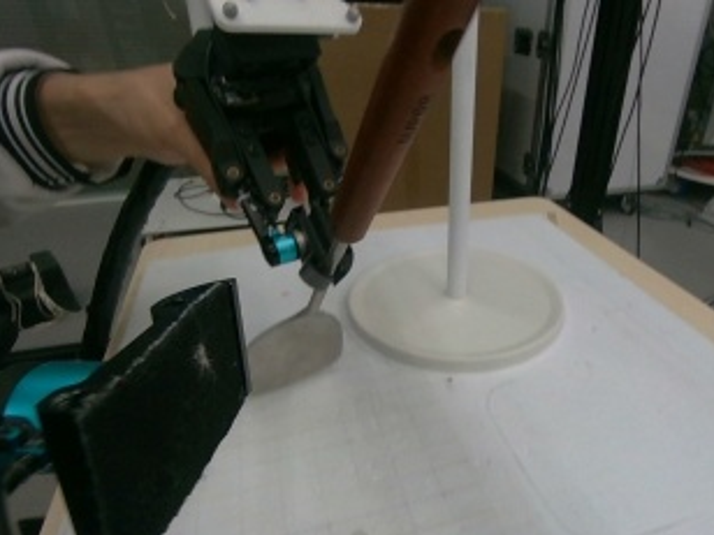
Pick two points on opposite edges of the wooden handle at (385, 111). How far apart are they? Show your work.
Physical span ~ 1.6 cm
Opposite edges: (368, 104), (417, 125)
Apparent span = sqrt((417 - 368)**2 + (125 - 104)**2) = 53 px
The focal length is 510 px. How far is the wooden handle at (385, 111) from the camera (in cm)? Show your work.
Distance = focal length * physical span / apparent span = 510 * 1.6 / 53 = 15.4 cm
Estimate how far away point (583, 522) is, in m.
0.30
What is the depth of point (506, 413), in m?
0.37
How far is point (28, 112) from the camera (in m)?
0.28
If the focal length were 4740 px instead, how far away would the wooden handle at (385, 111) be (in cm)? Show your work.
Distance = focal length * physical span / apparent span = 4740 * 1.6 / 53 = 143.1 cm
